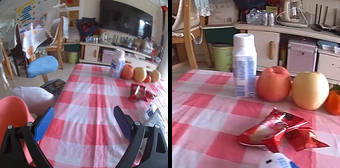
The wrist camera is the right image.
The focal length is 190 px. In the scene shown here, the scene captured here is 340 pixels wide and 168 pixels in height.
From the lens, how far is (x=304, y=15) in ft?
4.993

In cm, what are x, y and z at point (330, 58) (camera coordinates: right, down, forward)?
(56.6, -20.9, 133.4)

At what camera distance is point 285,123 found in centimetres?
30.0

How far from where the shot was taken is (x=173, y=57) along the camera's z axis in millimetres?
1865

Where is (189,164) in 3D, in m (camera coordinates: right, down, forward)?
(-0.093, 0.113, 0.235)

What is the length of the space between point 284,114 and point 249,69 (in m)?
0.120

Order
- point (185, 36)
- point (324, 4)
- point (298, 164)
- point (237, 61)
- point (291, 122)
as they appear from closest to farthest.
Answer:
1. point (298, 164)
2. point (291, 122)
3. point (237, 61)
4. point (185, 36)
5. point (324, 4)

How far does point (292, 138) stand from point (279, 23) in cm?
127.3

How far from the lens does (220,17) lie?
60.55 inches

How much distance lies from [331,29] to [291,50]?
0.421 metres

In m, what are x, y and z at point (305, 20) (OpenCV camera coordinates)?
(0.420, -0.528, 1.443)

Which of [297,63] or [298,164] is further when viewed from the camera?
[297,63]

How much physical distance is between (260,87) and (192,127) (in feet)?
0.528

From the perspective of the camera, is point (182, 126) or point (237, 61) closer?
point (182, 126)

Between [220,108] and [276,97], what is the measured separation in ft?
0.380

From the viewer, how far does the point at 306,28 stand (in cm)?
141.0

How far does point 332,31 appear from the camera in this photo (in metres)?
1.404

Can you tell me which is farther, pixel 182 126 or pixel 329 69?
pixel 329 69

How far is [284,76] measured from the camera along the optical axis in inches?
15.06

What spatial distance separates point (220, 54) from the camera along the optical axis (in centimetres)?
157.7

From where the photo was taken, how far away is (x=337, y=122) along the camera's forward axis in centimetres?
35.2

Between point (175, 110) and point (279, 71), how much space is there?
22.9 cm

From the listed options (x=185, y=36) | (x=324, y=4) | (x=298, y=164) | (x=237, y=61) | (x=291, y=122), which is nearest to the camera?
(x=298, y=164)
